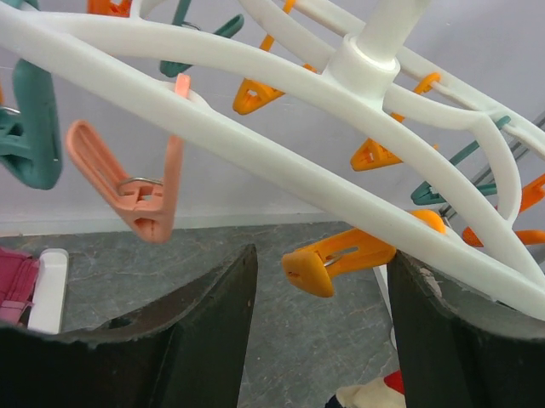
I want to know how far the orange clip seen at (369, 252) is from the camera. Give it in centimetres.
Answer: 12.9 centimeters
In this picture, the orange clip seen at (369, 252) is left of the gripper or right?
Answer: Right
